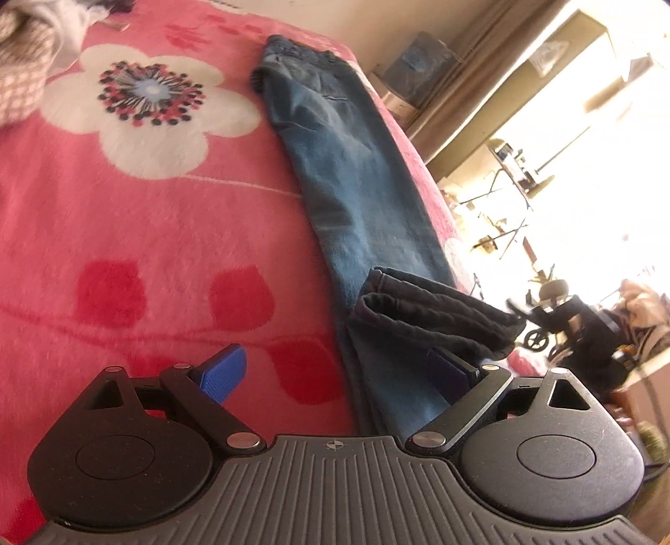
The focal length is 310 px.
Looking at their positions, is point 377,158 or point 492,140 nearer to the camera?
point 377,158

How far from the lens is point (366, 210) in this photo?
316 mm

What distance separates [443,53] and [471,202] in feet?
3.38

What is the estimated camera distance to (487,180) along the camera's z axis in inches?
70.52

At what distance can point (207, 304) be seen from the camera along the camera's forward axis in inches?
7.20

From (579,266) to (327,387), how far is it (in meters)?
2.85

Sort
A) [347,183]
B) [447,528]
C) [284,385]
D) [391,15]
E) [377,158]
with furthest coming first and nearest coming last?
1. [391,15]
2. [377,158]
3. [347,183]
4. [284,385]
5. [447,528]

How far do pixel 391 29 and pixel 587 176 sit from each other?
6.567 feet

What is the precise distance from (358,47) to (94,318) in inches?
67.80

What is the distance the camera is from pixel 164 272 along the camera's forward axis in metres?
0.17

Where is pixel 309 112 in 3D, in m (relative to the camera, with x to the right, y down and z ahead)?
(-0.030, -0.188, 0.333)

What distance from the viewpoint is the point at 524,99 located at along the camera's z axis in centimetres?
126.6

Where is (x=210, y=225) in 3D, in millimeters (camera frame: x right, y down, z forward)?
(-91, -35, 214)

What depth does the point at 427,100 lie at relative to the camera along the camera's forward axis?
1.40 metres

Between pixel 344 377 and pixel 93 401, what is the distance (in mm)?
170

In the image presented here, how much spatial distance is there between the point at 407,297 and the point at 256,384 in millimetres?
105

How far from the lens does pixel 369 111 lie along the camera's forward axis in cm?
44.9

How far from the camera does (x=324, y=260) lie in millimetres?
259

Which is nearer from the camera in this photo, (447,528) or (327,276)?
(447,528)

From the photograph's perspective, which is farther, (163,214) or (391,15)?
(391,15)

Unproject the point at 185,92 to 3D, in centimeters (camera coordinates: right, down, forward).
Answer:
(-16.3, -19.7, 27.0)

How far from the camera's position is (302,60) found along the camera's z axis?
452 mm

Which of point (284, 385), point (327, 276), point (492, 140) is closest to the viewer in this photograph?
point (284, 385)
